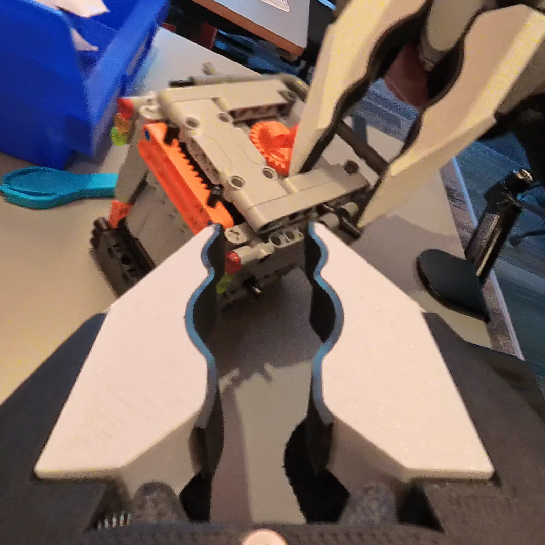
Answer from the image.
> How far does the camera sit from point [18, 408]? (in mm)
71mm
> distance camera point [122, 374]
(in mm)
78mm
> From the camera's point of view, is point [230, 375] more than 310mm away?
no
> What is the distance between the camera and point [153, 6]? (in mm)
310mm
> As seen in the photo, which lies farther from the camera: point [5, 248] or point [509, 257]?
point [509, 257]
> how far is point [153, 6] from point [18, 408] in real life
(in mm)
331mm
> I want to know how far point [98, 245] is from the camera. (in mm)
218mm
